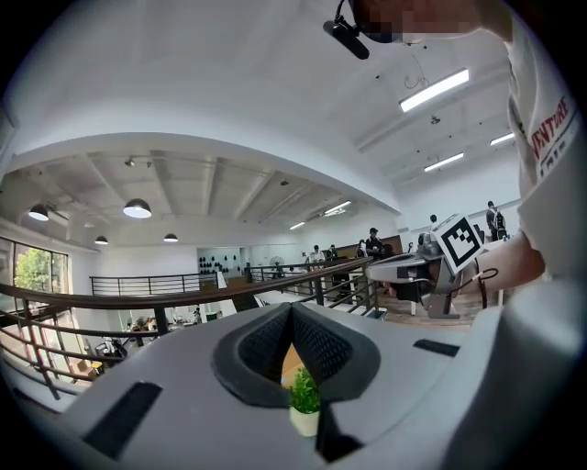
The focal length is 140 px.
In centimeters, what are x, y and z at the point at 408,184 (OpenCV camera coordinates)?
(459.5, -203.3, 429.2)

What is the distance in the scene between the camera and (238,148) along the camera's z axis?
1.093m

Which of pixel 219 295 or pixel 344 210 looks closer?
pixel 219 295

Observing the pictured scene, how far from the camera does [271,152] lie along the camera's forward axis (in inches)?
49.76

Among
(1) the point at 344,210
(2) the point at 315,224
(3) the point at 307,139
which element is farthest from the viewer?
(2) the point at 315,224

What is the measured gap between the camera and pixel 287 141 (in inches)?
57.47

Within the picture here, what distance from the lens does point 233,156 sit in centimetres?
117.5

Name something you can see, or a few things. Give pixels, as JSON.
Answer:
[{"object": "pot", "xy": [303, 416]}]

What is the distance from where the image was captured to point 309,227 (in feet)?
22.295

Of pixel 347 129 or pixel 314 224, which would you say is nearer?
pixel 347 129

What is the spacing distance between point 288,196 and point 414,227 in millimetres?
5040

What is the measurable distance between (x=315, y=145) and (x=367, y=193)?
140.8cm

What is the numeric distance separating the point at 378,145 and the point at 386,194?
1.364m

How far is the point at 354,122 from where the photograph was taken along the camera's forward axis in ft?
7.739

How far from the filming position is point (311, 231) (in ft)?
22.135

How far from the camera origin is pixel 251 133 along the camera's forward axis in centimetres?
117.8

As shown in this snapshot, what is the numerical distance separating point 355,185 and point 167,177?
483.3 centimetres

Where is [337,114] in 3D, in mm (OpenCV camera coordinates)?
(915, -2436, 2173)
